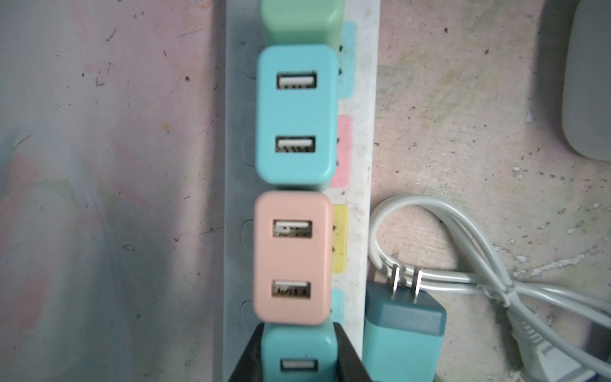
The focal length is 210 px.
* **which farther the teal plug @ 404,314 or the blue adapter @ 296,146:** the teal plug
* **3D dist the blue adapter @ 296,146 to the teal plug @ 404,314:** 0.10 metres
